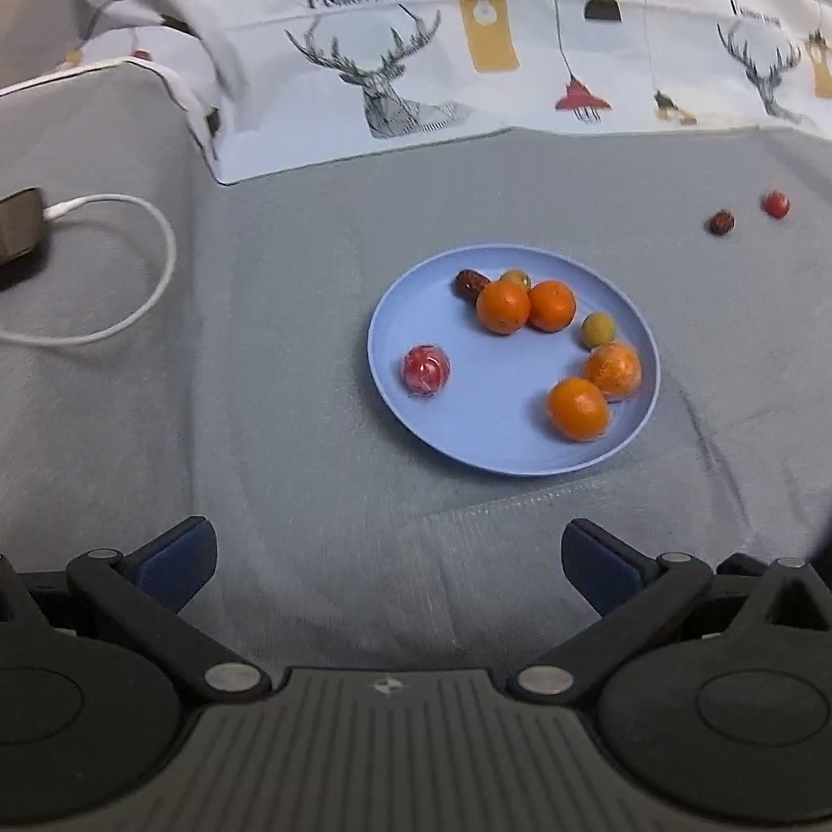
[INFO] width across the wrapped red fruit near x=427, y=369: 3.2 cm.
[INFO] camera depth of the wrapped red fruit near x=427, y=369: 33.6 cm.
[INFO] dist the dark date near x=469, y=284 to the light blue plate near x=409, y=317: 5.2 cm.
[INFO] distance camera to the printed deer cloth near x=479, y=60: 56.1 cm.
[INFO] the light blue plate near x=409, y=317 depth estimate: 37.9 cm.
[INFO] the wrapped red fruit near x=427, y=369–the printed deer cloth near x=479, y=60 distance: 46.8 cm.
